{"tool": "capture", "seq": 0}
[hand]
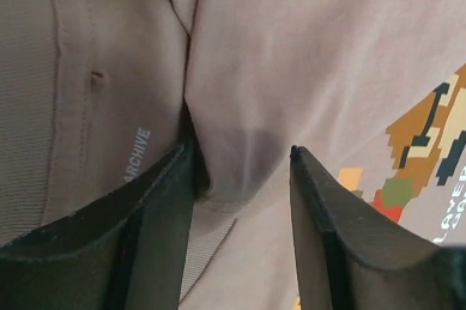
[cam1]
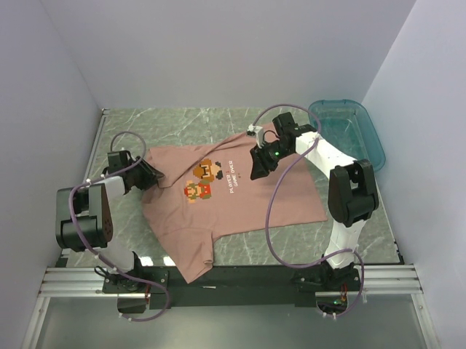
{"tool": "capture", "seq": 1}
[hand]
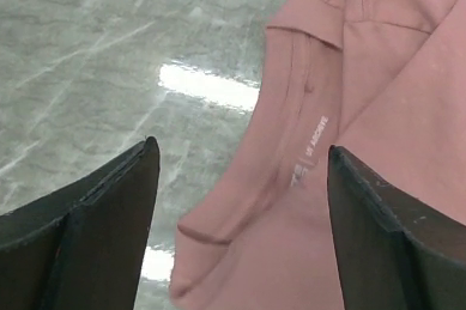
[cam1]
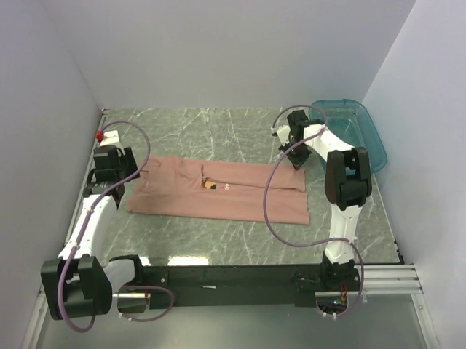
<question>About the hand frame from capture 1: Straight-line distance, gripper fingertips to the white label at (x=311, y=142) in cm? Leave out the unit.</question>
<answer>14.2</answer>
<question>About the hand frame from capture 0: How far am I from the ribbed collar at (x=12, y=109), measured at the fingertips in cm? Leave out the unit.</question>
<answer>6.7</answer>
